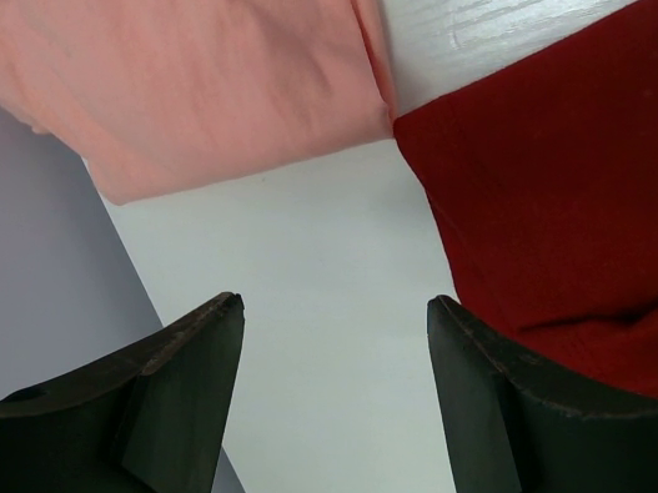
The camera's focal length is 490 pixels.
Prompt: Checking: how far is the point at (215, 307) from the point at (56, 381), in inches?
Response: Looks like 1.9 in.

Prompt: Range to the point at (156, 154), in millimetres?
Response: Around 236 mm.

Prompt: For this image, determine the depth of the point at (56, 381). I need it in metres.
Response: It's about 0.085 m away.

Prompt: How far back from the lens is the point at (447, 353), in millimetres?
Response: Approximately 122 mm.

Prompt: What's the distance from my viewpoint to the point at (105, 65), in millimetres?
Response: I'd say 213 mm.

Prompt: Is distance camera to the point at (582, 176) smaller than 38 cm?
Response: Yes

